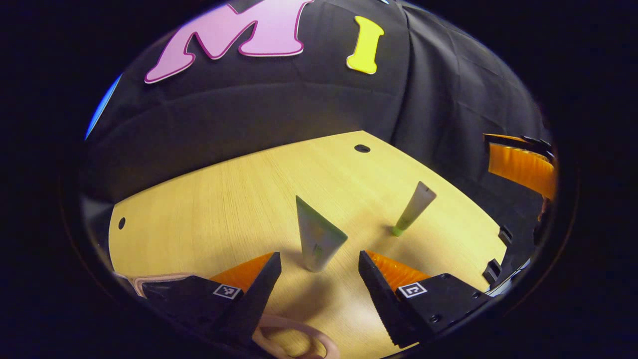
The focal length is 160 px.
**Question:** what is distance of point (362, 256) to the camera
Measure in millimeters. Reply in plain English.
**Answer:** In this image, the depth of point (362, 256) is roughly 127 mm.

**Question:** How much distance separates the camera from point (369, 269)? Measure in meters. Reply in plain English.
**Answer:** From where the picture was taken, point (369, 269) is about 0.106 m away.

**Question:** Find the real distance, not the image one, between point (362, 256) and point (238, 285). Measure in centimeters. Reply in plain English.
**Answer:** The estimated distance from point (238, 285) to point (362, 256) is 10.7 cm.

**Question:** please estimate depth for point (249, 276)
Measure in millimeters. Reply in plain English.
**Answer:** Along the camera's viewing axis, point (249, 276) is 83 mm out.

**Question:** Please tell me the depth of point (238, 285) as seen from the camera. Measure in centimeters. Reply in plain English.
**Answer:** Relative to the camera, point (238, 285) sits at a depth of 6.7 cm.

